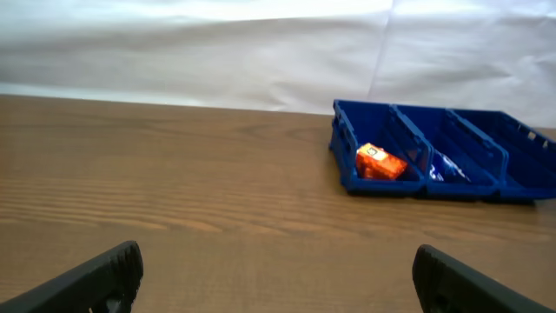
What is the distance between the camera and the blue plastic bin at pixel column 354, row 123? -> 478 mm
